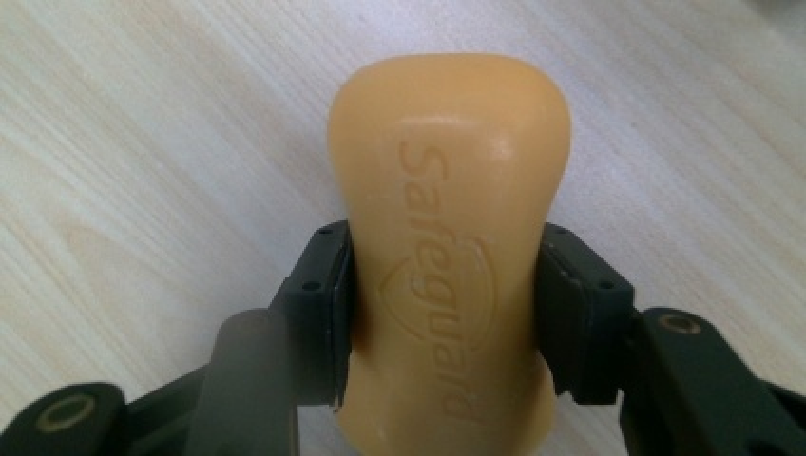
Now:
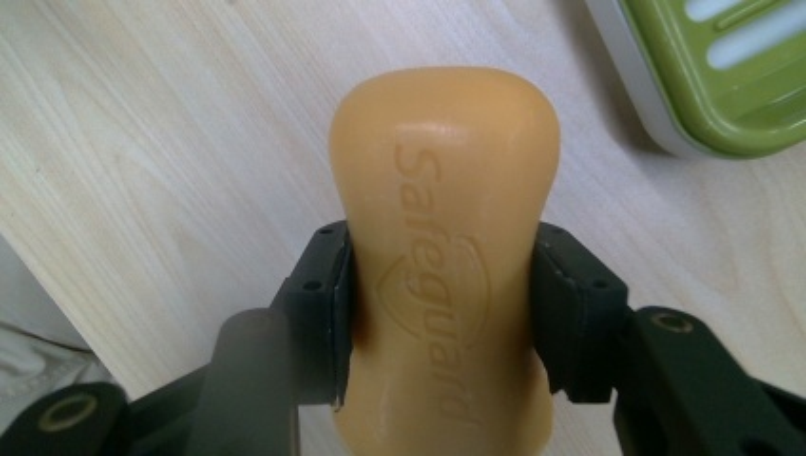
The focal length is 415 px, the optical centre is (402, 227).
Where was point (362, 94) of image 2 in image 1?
moved
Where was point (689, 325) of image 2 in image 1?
on the gripper
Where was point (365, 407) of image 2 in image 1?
moved
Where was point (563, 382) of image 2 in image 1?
on the gripper
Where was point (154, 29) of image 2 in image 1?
out of view
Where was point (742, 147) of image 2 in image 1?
out of view
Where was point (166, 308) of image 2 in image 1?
[63, 340]
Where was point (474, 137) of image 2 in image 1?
moved
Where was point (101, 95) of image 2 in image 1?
out of view
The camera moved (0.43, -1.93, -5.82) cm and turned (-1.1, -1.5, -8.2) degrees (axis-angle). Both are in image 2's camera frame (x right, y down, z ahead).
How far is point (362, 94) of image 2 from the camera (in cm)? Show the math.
Match in image 1: it moved, so can't triangulate
Depth ≈ 7.1 cm
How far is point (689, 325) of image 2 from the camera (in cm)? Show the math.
Match in image 1: it moves with the camera, so can't triangulate
Depth ≈ 6.3 cm
